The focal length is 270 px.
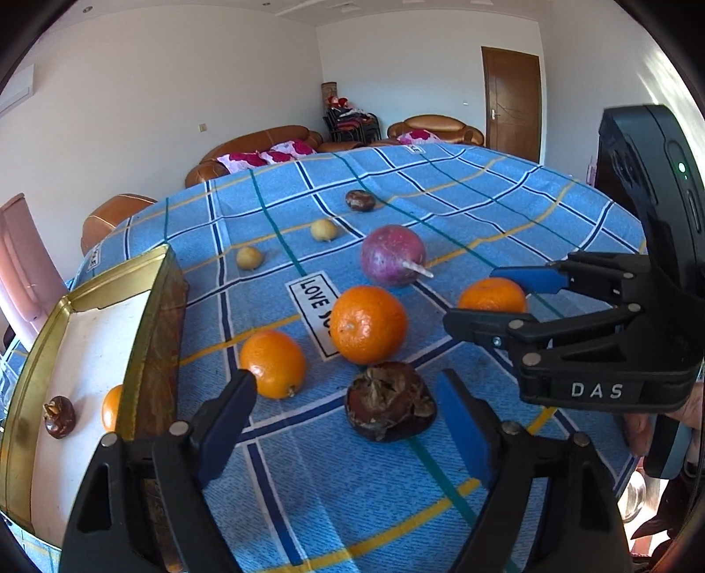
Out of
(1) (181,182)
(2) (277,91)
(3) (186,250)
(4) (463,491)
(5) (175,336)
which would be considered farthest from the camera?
(2) (277,91)

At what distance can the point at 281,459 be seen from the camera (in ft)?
0.388

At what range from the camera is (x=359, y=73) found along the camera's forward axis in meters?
3.125

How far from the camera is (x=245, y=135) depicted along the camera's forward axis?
8.502ft

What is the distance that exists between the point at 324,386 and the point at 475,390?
8.9 centimetres

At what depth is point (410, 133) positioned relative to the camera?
2963 millimetres

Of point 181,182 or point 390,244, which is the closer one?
point 390,244

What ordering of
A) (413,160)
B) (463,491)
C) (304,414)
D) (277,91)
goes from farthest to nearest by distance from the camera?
1. (277,91)
2. (413,160)
3. (304,414)
4. (463,491)

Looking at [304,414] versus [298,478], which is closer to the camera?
[298,478]

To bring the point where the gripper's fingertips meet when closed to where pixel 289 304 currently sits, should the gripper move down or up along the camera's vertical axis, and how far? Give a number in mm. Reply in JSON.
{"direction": "up", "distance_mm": 33}

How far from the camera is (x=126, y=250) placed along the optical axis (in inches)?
12.27

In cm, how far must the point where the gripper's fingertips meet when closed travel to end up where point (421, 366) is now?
5.3

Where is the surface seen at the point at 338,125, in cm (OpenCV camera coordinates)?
(-9.1, -260.4, 337.5)

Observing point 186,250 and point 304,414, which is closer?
point 304,414

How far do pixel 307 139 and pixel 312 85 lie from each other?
4.052 ft

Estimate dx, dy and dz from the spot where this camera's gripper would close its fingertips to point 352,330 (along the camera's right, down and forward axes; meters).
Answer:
(0.004, -0.019, 0.013)

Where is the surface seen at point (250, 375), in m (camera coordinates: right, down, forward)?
(-0.038, 0.030, 0.102)

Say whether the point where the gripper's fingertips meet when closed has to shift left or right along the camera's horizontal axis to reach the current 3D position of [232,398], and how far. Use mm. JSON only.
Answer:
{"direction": "left", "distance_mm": 40}

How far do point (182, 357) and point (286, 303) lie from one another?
98mm

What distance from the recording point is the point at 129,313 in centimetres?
22.6

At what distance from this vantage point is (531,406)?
11.9 centimetres

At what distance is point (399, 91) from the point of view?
10.203 ft

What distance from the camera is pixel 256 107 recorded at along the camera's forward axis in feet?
8.375

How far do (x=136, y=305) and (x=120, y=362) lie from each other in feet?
0.279

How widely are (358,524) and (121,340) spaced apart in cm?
25.5

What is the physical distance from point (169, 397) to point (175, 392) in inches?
0.41

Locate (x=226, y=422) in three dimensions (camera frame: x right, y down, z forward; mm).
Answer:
(-40, 41, 78)
